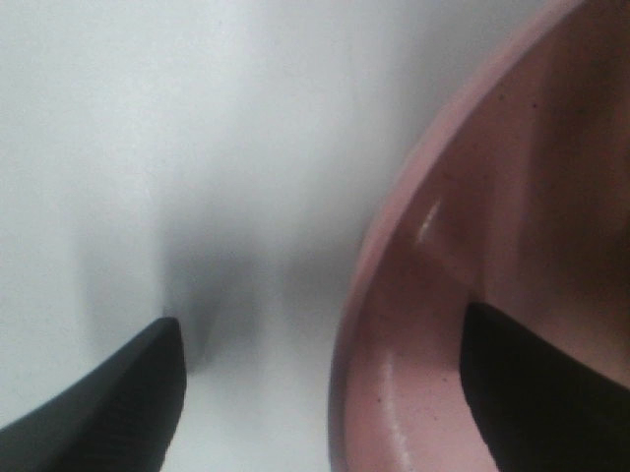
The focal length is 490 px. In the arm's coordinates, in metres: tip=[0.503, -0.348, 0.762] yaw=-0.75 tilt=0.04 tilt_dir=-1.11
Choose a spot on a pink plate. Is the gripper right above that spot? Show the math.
Pink plate: at (443, 296)
Where the gripper would land: (333, 365)
Gap right in the picture ≈ 0.026 m
Gap up in the picture ≈ 0.017 m
Picture right, in the arm's axes = (cos(yaw), sin(yaw)) = (cos(-0.75), sin(-0.75)) = (0.732, -0.682)
Picture up, in the arm's axes = (-sin(yaw), cos(yaw)) = (0.682, 0.732)
Move = gap right × picture right + gap up × picture up = 0.026 × (0.732, -0.682) + 0.017 × (0.682, 0.732) = (0.031, -0.005) m
Target = tip + move = (0.503, -0.348) + (0.031, -0.005) = (0.534, -0.353) m
Length of the move = √(0.031² + (-0.005)²) = 0.031 m
Lined up (within 0.02 m)? 0.031 ≥ 0.02, so no
